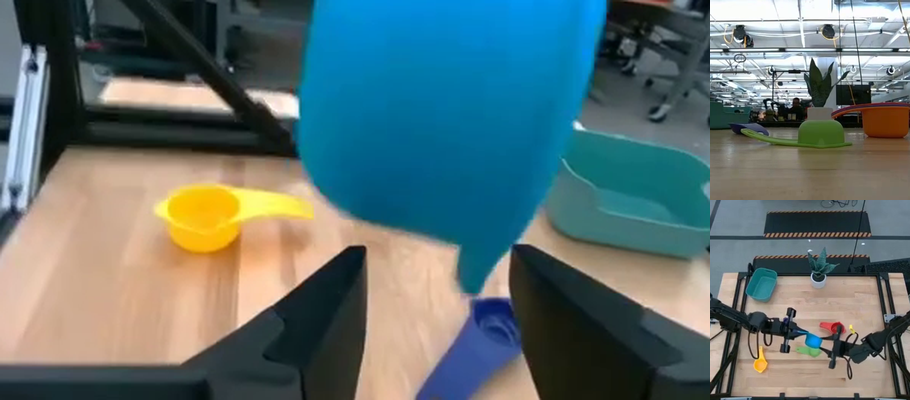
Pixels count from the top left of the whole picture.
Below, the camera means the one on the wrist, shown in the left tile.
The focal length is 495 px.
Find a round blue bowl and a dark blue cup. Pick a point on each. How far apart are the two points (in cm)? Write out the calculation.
Round blue bowl: at (456, 70), depth ~ 8.6 cm
Dark blue cup: at (468, 358), depth ~ 35.3 cm
Difference across the image ~ 15.4 cm
Depth difference = 35.3 - 8.6 = 26.7 cm
Total distance = sqrt(difference across the image**2 + depth difference**2) = sqrt(15.4**2 + 26.7**2) = 30.8 cm
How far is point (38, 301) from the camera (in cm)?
34.8
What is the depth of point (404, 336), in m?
0.385
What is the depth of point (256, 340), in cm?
6.4
